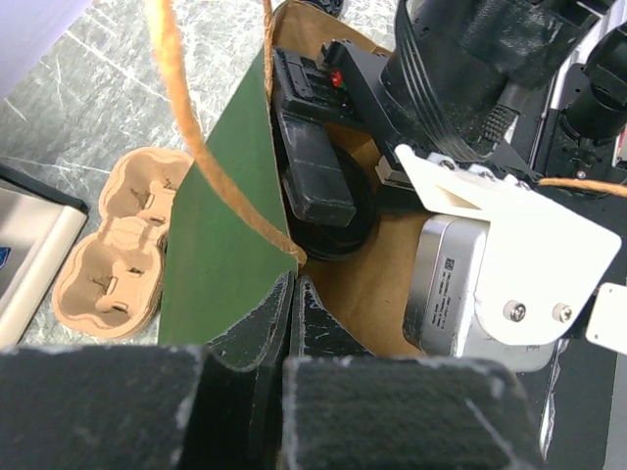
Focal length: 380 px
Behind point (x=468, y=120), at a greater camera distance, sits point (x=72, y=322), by 0.231 m.
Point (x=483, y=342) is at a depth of 0.099 m.
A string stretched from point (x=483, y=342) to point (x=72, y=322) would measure 0.392 m.
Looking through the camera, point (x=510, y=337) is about 0.098 m away.
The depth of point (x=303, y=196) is 0.128 m.
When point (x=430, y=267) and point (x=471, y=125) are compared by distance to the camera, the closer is point (x=430, y=267).
